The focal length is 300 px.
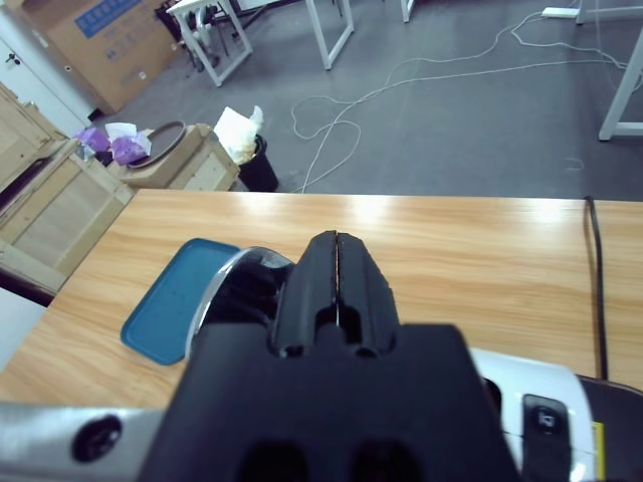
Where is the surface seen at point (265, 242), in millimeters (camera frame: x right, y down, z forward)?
(-124, -24, 581)

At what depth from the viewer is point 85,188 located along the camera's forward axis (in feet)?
3.848

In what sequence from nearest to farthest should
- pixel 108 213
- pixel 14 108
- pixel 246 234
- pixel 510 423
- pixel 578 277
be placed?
1. pixel 510 423
2. pixel 578 277
3. pixel 246 234
4. pixel 14 108
5. pixel 108 213

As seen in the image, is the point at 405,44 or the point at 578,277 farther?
the point at 405,44

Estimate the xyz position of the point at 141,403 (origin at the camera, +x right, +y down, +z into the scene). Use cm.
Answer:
(-29.6, 23.3, 46.5)

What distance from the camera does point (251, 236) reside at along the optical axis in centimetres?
60.1

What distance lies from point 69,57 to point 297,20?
8.323ft

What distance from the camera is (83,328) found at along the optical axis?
0.591 metres

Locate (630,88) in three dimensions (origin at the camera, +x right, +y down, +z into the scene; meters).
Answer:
(1.231, -0.681, 1.160)

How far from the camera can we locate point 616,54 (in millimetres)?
1688

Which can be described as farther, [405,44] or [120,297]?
[405,44]

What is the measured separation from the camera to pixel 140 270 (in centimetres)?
64.2

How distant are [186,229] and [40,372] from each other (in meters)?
0.387

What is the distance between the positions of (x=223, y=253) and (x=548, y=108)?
1.894 m

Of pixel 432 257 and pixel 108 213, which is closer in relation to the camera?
pixel 432 257

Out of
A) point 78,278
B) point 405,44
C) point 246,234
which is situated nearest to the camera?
point 246,234

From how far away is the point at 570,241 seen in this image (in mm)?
411

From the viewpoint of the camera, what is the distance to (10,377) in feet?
1.889

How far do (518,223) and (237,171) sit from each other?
165.5cm

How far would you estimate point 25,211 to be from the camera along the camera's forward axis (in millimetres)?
966

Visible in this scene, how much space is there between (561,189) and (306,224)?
1317 mm

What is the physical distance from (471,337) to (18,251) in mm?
1290

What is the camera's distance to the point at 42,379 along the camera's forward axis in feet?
1.802
